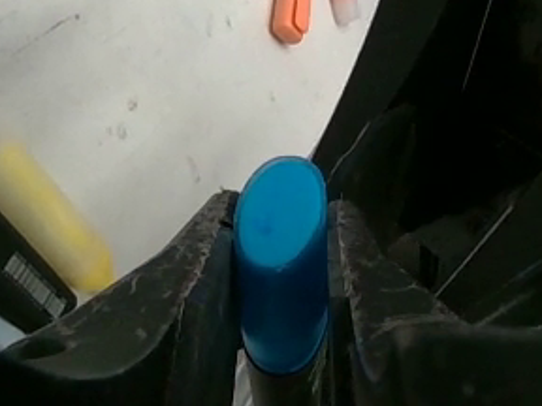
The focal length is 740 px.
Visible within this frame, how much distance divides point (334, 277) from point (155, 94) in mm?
276

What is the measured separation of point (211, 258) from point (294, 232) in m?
0.019

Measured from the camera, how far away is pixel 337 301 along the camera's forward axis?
94 millimetres

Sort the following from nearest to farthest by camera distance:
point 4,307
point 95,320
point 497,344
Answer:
point 497,344, point 95,320, point 4,307

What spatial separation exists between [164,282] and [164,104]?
0.279 meters

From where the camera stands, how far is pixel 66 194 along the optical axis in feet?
1.029

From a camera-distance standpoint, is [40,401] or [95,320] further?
[95,320]

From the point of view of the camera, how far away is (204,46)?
0.400 meters

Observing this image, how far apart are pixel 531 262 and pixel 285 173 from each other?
0.185 ft

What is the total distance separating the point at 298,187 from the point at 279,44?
1.144 ft

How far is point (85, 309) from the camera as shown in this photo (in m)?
0.090

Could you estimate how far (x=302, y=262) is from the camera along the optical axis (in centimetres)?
12.0

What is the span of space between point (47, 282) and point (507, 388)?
0.272 meters

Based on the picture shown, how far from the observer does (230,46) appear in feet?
1.376

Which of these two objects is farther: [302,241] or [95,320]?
[302,241]

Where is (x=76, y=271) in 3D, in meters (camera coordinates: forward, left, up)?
(0.299, 0.076, -0.026)

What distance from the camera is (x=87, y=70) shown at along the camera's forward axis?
32.8cm

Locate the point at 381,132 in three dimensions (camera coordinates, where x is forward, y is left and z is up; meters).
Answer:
(0.172, -0.026, 0.017)

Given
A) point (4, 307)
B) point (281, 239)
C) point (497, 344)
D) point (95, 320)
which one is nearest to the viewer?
point (497, 344)

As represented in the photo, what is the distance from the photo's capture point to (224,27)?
16.42 inches

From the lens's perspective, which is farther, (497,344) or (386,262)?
(386,262)

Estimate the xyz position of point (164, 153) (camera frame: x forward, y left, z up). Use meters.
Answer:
(0.366, 0.052, 0.025)

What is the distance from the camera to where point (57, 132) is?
1.020ft
